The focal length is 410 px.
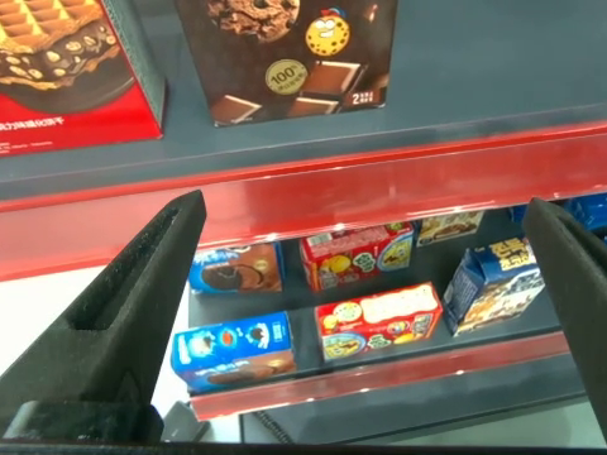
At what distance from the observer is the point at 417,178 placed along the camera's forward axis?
194 mm

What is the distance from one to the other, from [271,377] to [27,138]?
0.399 meters

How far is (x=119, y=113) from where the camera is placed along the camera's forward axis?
18.2cm

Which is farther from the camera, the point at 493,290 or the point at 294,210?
the point at 493,290

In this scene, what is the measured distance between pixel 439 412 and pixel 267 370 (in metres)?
0.498

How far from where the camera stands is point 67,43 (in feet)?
0.506

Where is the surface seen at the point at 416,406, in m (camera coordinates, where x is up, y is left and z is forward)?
(-0.364, -0.231, 0.815)

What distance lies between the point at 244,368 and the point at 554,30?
42.1 centimetres

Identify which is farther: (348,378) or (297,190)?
(348,378)

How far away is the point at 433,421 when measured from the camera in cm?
80.9

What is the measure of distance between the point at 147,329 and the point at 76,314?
0.046 ft

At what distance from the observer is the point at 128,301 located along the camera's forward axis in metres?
0.086

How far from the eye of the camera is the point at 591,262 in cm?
9.2

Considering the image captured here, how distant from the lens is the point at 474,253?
1.416 ft

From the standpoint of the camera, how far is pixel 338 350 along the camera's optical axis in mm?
498

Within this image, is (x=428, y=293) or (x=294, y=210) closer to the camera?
(x=294, y=210)

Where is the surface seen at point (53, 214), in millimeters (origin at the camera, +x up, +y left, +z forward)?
(6, 108, 186)

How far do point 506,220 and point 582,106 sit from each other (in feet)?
1.567

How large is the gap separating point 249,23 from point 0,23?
0.083m

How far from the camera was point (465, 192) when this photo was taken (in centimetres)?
20.2

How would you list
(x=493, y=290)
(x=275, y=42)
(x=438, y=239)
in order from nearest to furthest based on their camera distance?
(x=275, y=42), (x=493, y=290), (x=438, y=239)

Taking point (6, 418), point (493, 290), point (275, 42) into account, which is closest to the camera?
point (6, 418)

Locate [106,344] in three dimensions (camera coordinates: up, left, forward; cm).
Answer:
(-2.1, 3.5, 7.7)
